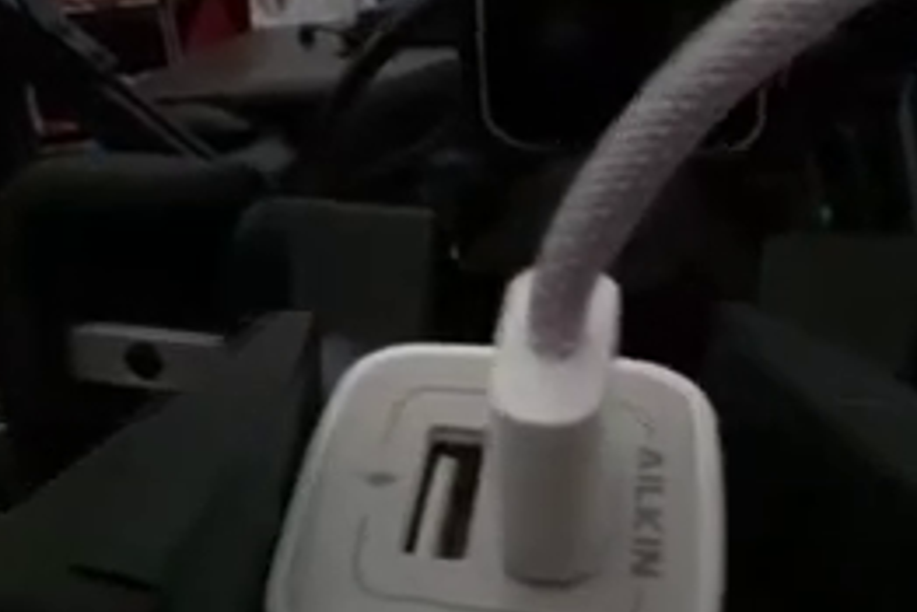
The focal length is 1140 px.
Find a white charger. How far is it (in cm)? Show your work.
Position in the image: (498, 578)
Edges: (285, 531), (722, 531)
Span in pixels = 722 - 285 = 437 px
Physical span ≈ 3.0 cm
Distance = focal length × physical span / span in pixels = 1140 × 3.0 / 437 = 7.8 cm
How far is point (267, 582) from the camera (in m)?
0.08
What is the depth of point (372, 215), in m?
0.14
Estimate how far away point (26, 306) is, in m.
0.17
